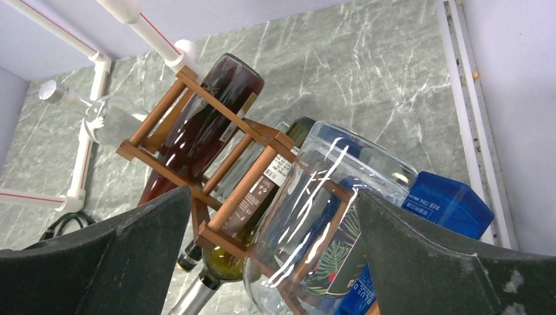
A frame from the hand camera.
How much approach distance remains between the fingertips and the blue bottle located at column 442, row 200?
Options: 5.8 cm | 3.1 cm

5.8 cm

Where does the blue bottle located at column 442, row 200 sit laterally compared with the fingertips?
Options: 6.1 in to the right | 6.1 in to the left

6.1 in to the right

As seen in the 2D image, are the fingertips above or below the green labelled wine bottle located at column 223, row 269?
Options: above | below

above

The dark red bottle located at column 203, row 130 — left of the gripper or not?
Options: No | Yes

Yes

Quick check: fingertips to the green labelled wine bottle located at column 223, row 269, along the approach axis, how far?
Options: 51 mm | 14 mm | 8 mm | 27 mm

27 mm

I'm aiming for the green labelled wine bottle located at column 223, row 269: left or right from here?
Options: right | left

left

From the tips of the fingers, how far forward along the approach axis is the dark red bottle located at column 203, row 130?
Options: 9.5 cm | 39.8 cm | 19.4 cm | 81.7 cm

19.4 cm

